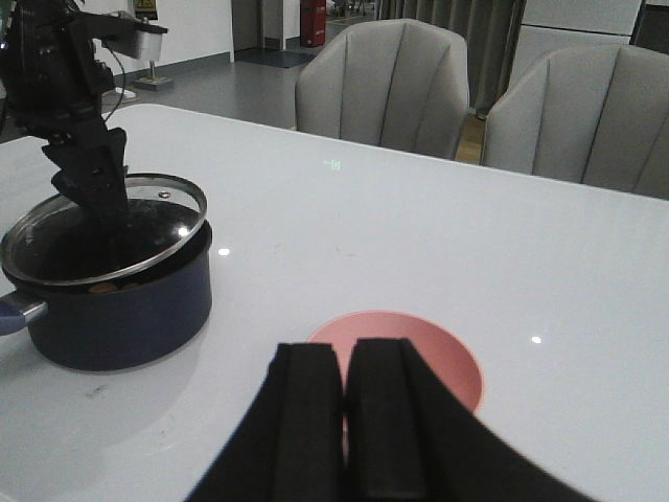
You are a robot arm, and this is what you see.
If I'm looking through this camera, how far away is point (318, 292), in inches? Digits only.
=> 21.9
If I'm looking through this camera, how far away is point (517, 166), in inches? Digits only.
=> 47.7
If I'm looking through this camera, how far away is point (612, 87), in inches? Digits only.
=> 45.4
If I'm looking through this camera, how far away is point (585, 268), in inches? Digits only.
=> 24.4
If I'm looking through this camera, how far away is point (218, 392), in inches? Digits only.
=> 16.8
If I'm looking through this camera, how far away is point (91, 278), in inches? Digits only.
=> 15.4
